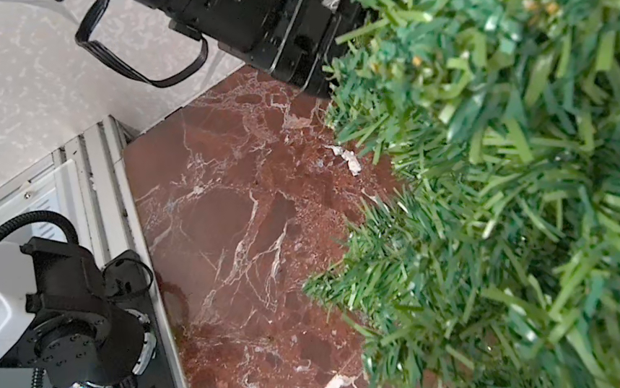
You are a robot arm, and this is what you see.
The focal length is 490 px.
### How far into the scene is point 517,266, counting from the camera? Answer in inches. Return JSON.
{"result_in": 5.5}

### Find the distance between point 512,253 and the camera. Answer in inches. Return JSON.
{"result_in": 5.7}

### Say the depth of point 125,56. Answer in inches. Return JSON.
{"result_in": 25.4}

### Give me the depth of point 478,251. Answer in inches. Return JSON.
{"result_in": 5.9}

